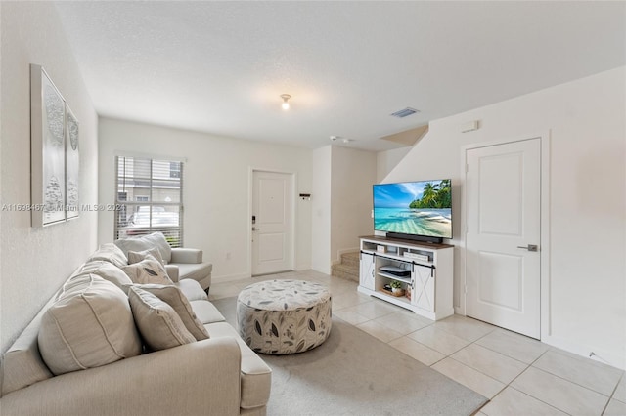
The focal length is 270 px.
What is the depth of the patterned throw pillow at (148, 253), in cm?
266.4
